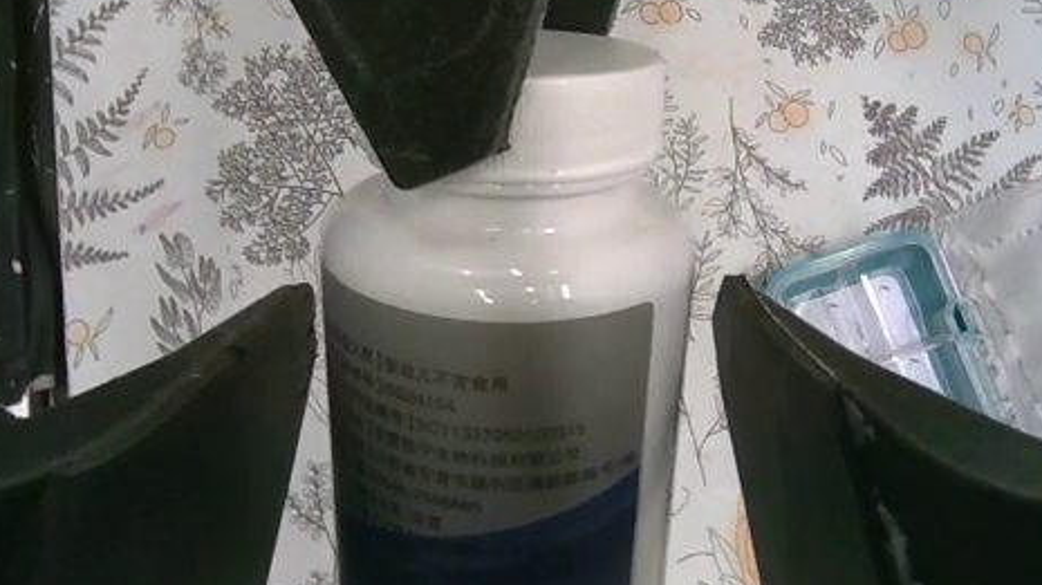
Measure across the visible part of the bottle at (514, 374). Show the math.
True size ≈ 4.5 cm
Endpoints: (328, 374), (682, 374)
Size in the image = 682 - 328 = 354 px
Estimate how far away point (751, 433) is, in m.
0.129
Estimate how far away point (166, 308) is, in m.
0.301
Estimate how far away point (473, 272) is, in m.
0.098
